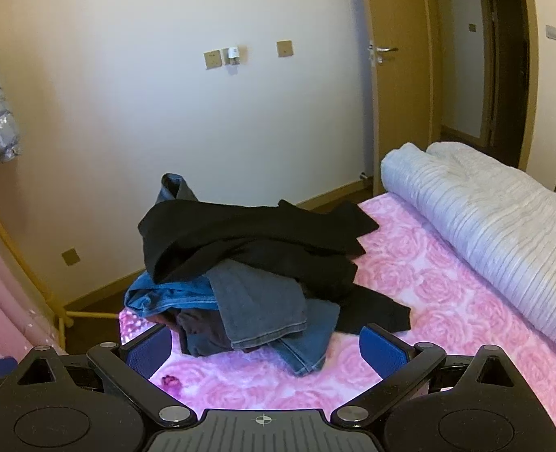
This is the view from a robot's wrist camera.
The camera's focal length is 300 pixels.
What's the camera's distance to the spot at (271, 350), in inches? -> 17 in
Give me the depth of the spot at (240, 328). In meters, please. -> 0.38 m
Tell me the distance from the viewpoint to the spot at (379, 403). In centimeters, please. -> 6 cm
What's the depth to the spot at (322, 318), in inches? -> 17 in
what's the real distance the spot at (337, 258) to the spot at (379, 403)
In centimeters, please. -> 41 cm
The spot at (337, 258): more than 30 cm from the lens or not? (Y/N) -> Y
